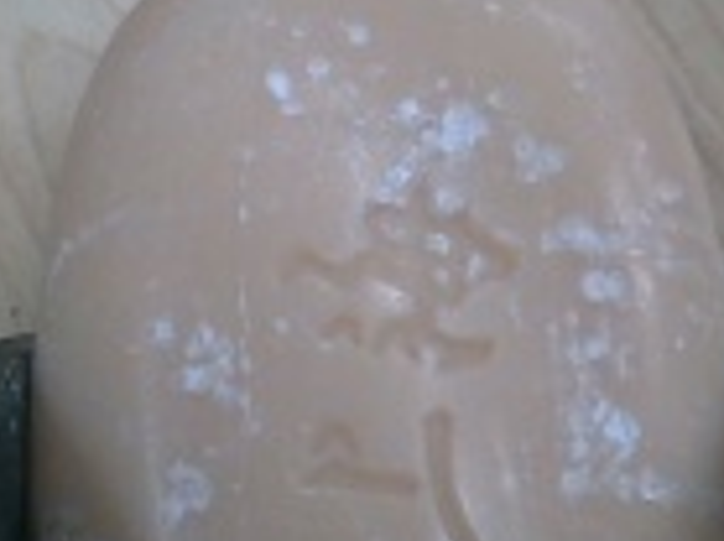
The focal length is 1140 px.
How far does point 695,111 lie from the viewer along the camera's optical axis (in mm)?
122

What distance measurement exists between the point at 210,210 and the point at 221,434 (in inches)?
0.61

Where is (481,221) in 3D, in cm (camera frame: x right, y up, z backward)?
(0.8, 0.3, -7.7)

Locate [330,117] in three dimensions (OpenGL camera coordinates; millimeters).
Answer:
(-2, 10, -79)

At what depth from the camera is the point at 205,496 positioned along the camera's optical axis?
7.1cm

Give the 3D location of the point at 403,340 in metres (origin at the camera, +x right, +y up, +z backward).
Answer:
(0.003, -0.005, -0.073)

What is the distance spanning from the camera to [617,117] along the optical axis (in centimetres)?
8.3

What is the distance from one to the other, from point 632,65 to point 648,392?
2.6 centimetres

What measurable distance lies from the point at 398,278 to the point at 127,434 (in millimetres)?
20

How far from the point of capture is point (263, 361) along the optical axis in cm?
7.3

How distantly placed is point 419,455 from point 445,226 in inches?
0.61

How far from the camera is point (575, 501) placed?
0.07 metres

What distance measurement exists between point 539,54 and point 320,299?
2.5 centimetres

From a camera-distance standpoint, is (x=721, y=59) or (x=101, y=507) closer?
(x=101, y=507)

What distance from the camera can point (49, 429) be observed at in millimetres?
78

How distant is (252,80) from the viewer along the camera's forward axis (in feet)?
0.26

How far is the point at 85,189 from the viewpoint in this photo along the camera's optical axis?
0.08m

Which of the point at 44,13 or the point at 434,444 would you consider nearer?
the point at 434,444

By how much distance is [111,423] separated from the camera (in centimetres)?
7.3

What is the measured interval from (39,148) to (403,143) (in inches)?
2.04
